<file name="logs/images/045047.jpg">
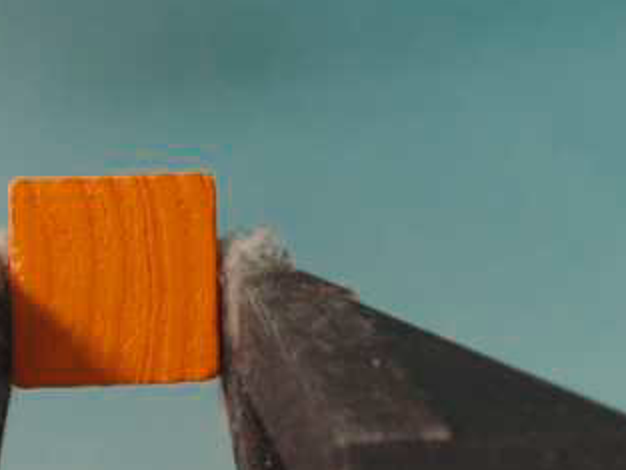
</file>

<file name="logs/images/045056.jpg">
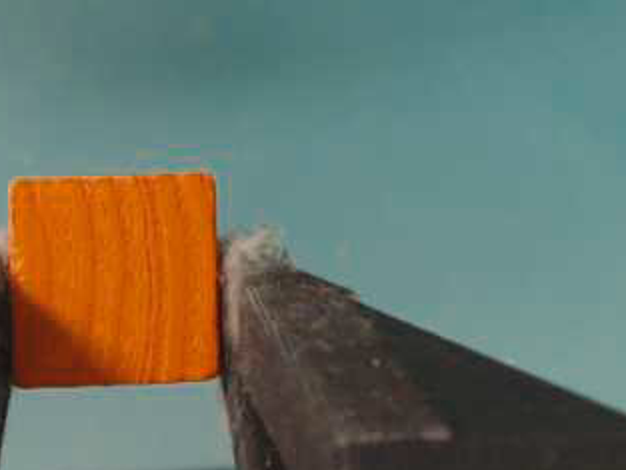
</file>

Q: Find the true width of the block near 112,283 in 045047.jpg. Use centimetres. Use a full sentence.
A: The breadth of the block near 112,283 in 045047.jpg is about 2.4 centimetres.
